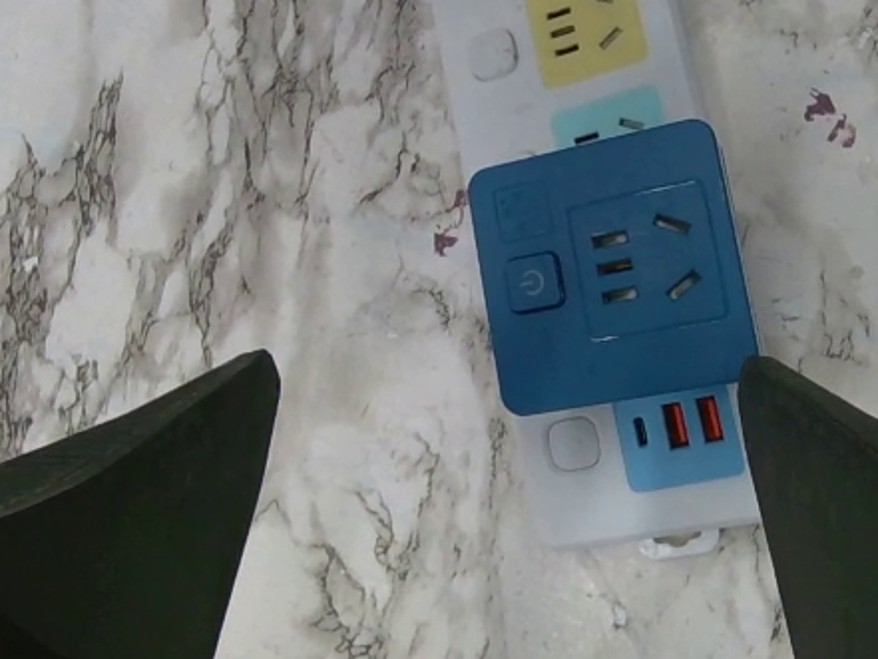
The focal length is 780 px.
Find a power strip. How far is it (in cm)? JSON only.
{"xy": [498, 48], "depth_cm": 25.1}
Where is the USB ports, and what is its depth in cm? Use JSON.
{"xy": [679, 429], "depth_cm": 22.7}
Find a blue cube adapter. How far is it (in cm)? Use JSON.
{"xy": [616, 267], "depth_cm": 17.5}
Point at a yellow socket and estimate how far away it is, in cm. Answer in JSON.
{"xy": [580, 26], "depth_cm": 24.5}
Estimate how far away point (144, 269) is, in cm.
32.2
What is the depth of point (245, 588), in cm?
29.7
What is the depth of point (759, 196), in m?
0.255
